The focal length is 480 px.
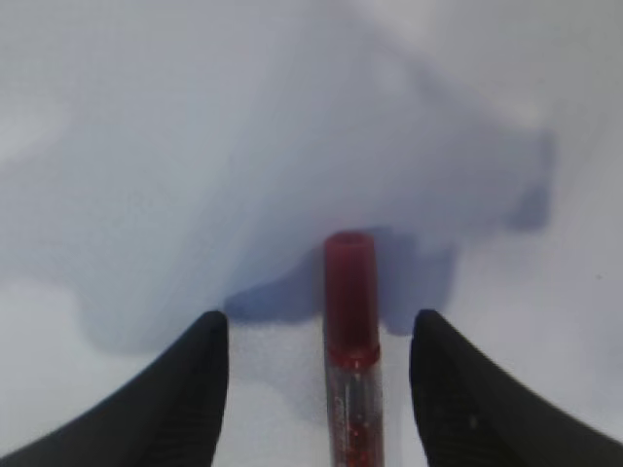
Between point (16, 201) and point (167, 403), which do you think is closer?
point (167, 403)

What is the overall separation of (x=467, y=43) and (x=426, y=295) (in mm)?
65

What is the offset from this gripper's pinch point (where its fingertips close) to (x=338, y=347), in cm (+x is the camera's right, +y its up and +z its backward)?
(0.4, -0.1, -0.1)

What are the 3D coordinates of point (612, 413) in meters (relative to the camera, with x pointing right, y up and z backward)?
(0.093, -0.060, -0.149)

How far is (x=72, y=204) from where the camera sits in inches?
4.40

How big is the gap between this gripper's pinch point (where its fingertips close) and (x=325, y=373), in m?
0.013

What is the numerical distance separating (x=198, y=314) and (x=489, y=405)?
2.87 inches

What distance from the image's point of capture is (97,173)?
111 millimetres

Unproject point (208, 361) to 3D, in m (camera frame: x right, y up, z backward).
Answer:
(-0.021, -0.029, -0.099)

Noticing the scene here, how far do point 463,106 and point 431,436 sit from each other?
7.7 cm

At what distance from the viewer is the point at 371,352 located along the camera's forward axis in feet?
0.401

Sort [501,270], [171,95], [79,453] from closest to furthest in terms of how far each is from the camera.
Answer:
1. [79,453]
2. [171,95]
3. [501,270]

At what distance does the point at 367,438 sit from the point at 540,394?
0.055 m

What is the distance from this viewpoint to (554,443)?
0.219 feet

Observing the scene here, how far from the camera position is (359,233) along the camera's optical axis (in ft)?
0.403

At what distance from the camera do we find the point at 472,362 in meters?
0.091

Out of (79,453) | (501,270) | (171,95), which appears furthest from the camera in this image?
(501,270)

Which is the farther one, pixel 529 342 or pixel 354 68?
pixel 529 342

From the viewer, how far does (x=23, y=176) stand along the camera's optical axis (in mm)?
109

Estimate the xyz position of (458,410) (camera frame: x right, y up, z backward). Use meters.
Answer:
(0.026, -0.035, -0.088)

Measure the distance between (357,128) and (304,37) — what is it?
24mm

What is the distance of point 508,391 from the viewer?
0.082 m

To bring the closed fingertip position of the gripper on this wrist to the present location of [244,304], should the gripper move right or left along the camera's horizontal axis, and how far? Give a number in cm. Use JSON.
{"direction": "left", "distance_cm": 2.0}

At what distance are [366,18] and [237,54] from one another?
3.1 centimetres

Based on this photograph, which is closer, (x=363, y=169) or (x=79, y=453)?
(x=79, y=453)

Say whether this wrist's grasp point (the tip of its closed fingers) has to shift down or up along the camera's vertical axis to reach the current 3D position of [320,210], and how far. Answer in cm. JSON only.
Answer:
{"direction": "up", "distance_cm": 3.4}

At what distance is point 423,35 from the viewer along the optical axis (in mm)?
113
